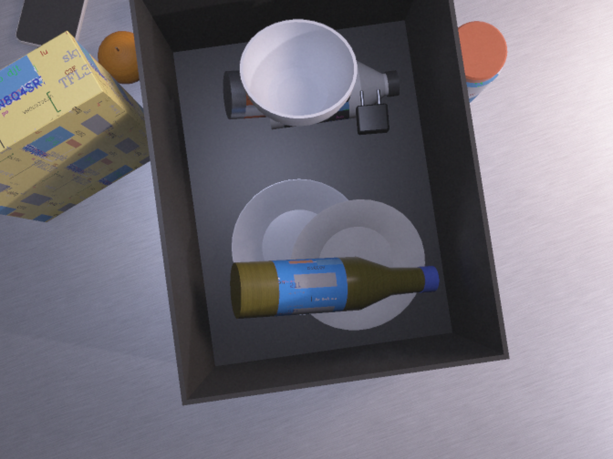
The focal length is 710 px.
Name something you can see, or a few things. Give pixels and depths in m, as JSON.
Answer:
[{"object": "bottle", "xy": [320, 285], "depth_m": 0.743}, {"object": "bowl", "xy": [298, 72], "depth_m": 0.745}, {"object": "charger", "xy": [372, 117], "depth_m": 0.794}, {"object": "box", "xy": [26, 137], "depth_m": 0.578}]

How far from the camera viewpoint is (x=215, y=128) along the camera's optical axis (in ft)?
2.855

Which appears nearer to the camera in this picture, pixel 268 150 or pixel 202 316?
pixel 202 316

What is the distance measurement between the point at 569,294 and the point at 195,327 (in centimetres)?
45.6

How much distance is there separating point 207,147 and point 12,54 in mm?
272

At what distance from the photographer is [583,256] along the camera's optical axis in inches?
34.22

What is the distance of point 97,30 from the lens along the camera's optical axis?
0.878m

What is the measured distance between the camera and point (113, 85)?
2.251 feet

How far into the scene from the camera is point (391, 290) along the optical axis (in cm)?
78.2

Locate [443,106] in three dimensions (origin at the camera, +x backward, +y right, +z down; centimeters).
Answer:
(-73.8, 14.3, -12.9)

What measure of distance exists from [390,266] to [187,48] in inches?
14.36

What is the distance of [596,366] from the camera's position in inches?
33.94

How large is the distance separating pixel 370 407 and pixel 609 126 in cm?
45.6

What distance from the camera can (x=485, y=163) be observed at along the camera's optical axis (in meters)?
0.874

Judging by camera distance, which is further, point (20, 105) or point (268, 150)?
point (268, 150)

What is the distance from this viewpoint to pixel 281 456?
2.797ft

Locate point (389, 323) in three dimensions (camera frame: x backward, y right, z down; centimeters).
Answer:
(-85.9, 10.0, 11.5)
